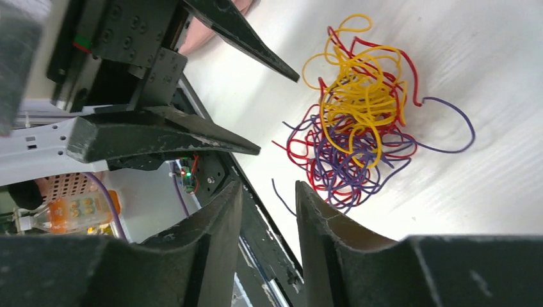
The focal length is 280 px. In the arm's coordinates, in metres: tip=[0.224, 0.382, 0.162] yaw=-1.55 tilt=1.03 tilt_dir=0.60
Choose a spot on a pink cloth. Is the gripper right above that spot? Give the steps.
Pink cloth: pixel (200, 33)
Where the gripper would land: (364, 164)
Error right in the image ≈ -0.237 m
Error up in the image ≈ 0.165 m
Image right, in the arm's axes = (cos(yaw), sin(yaw)) = (cos(-1.55), sin(-1.55)) = (0.021, -1.000)
Image up, in the arm's axes = (-sin(yaw), cos(yaw)) = (1.000, 0.021)
Move = error right * image right + error up * image up = -0.237 * (0.021, -1.000) + 0.165 * (1.000, 0.021) = (0.160, 0.240) m
New position = tip + move = (0.224, 0.382) + (0.160, 0.240) = (0.384, 0.622) m
Length of the move = sqrt(0.160^2 + 0.240^2) = 0.288 m
Lined up (within 0.02 m)? 0.288 >= 0.02, so no
